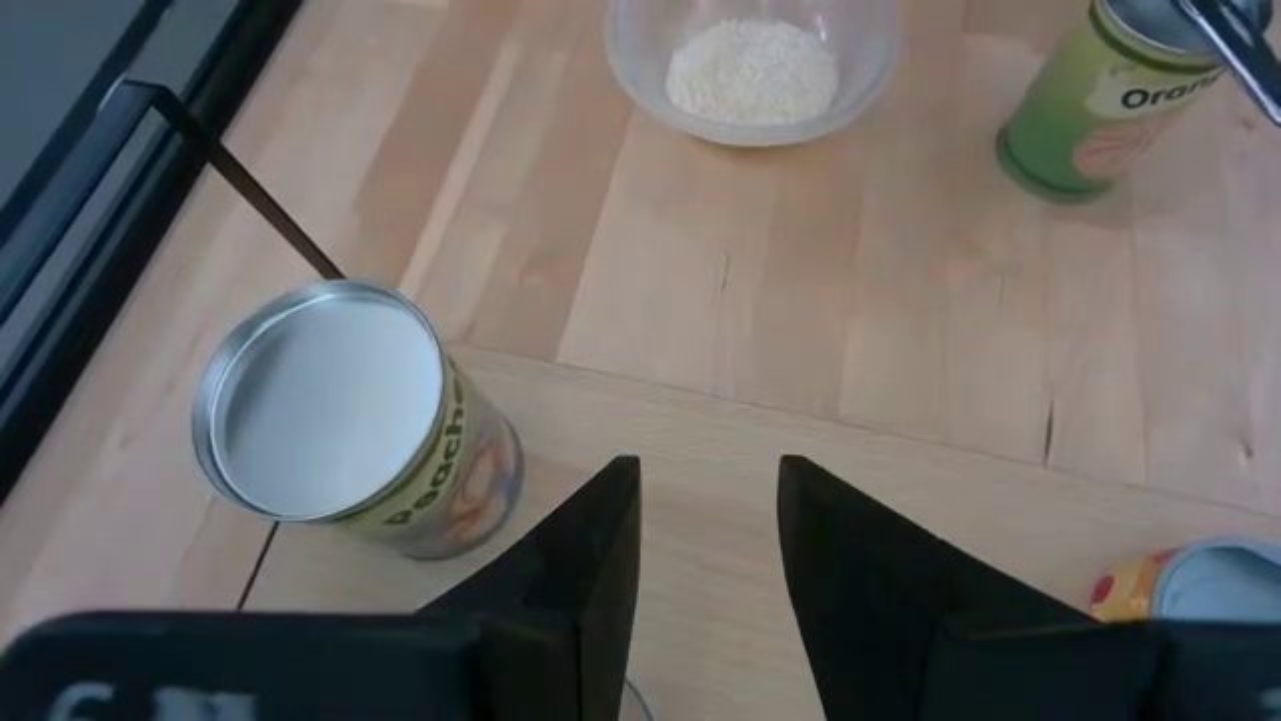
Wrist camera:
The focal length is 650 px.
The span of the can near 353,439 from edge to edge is 0.064m.
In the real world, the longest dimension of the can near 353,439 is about 0.107m.
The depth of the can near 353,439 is 0.171m.
